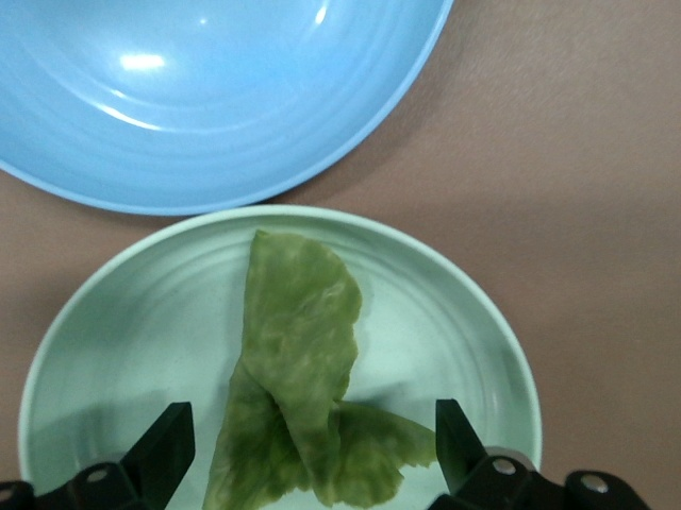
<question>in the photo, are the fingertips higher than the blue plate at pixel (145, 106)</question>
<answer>no</answer>
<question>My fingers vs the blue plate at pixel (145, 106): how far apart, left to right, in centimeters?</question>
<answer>left: 6.2 cm</answer>
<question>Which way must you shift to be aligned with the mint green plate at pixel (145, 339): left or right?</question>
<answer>left</answer>
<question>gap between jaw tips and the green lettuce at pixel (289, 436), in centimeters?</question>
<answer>~1.5 cm</answer>
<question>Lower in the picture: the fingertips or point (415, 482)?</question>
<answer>point (415, 482)</answer>
